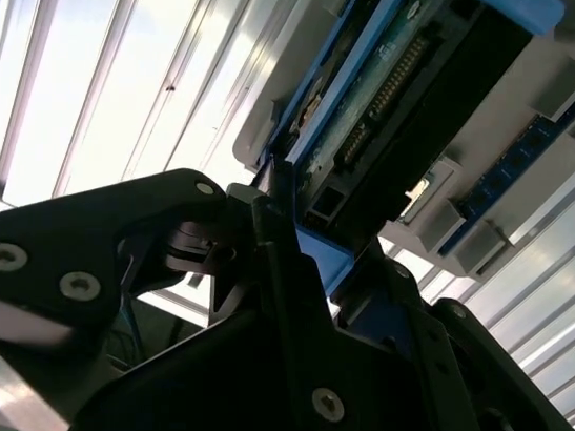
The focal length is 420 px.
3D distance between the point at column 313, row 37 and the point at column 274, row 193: 0.146 meters
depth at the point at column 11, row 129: 0.280 meters
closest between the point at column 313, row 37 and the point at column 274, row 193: the point at column 274, row 193
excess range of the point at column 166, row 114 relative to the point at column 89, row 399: 0.213 meters
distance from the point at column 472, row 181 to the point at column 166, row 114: 0.211 meters
